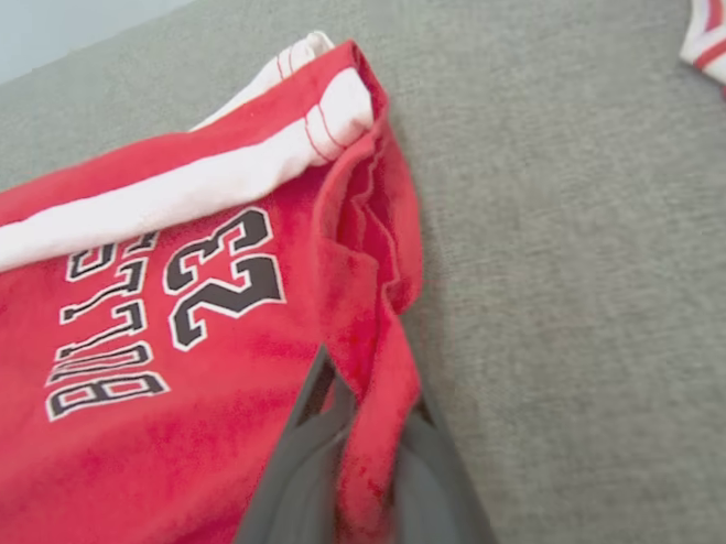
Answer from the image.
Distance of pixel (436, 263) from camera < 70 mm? no
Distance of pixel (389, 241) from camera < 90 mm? no
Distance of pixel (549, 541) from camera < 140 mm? yes
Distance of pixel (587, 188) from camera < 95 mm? no
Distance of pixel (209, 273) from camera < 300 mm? yes
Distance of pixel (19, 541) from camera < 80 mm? no
